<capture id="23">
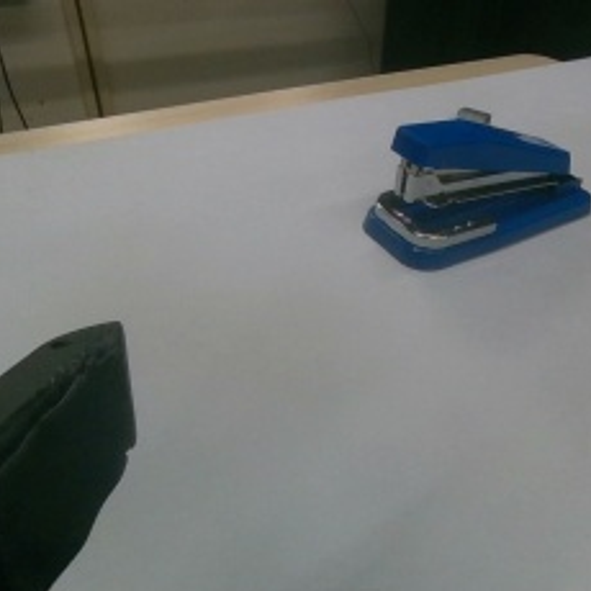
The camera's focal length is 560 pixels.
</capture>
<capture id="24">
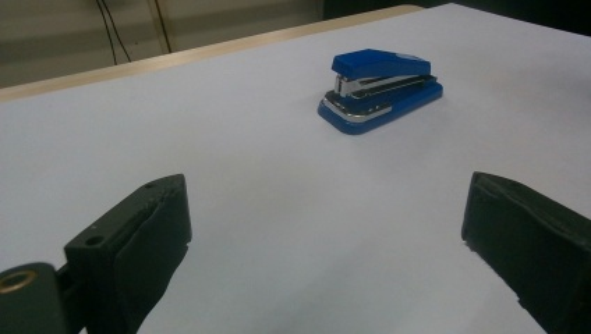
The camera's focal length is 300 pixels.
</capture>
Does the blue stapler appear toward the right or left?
right
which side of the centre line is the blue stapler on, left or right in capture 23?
right
